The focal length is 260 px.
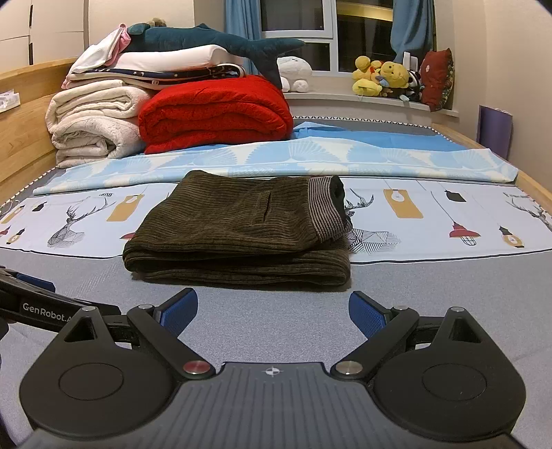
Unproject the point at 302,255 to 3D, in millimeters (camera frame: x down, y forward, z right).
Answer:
(29, 310, 35)

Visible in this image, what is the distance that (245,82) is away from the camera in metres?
0.83

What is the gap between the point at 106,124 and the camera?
812 mm

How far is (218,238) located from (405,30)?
6.710 feet

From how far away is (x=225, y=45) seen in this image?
2.783 ft

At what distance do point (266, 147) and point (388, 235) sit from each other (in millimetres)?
533

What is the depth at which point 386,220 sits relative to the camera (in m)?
0.45

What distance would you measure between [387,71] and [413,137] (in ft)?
1.68

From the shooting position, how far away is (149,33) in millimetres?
826

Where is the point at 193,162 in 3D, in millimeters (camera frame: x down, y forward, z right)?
(-218, 763, -250)

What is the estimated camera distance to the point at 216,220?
39.5cm

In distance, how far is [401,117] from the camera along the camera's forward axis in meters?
1.21

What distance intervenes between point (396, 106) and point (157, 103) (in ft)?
3.88

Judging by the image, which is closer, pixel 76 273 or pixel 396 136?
pixel 76 273

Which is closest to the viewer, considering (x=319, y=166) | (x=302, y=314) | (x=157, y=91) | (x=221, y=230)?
(x=302, y=314)

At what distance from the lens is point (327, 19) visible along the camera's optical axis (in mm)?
1574

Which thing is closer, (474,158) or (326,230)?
(326,230)

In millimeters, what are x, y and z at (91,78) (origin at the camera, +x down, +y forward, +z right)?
(-686, 784, -814)

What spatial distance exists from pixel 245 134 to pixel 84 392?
0.91 metres

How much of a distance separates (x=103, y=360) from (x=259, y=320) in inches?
9.60

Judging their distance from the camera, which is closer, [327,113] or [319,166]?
[319,166]

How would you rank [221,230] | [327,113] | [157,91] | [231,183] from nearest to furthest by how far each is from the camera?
1. [221,230]
2. [231,183]
3. [157,91]
4. [327,113]

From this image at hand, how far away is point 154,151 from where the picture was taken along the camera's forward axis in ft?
2.92
